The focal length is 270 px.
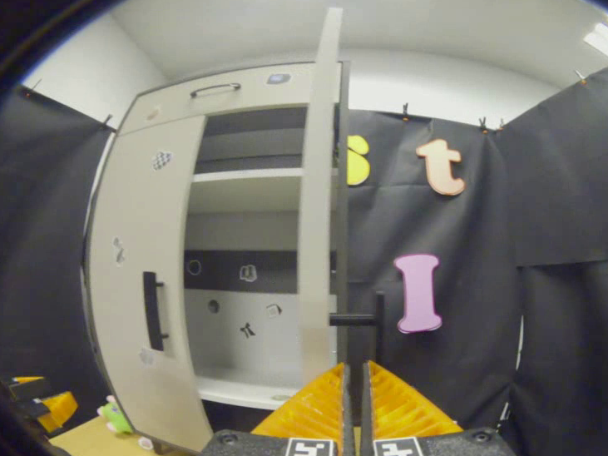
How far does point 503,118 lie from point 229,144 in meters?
1.255

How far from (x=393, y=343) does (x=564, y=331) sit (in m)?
0.643

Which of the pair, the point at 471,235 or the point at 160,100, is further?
the point at 471,235

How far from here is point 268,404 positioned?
39.4 cm

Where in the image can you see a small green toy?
(112,414)

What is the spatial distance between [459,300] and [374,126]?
0.836m

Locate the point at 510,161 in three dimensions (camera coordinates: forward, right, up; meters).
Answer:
(0.844, 0.835, 0.357)

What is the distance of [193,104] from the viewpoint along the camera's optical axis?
1.565 ft

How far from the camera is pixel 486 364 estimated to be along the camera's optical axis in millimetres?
722

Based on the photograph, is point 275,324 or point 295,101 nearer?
point 295,101

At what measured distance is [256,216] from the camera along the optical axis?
0.691 metres

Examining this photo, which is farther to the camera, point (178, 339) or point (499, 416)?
point (499, 416)

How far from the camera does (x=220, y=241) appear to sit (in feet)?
2.296

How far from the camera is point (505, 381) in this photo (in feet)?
2.251

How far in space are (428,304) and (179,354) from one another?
77.1cm

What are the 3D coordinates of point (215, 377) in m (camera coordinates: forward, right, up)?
(0.548, -0.245, -0.408)

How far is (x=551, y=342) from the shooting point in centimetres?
54.6

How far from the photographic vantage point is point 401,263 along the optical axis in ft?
2.758
